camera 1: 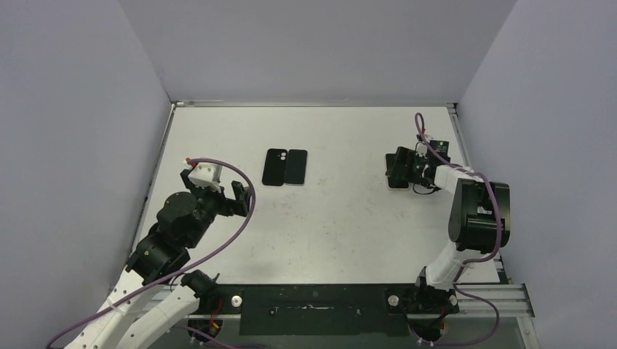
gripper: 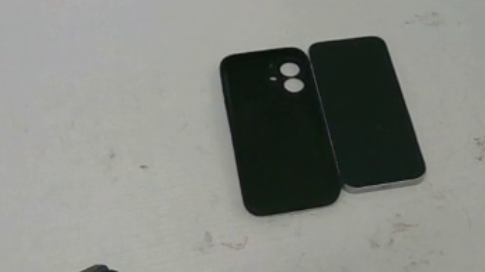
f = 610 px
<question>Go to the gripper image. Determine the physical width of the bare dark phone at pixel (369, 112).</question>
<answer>The physical width of the bare dark phone at pixel (369, 112) comes out to 7.0 cm.</answer>
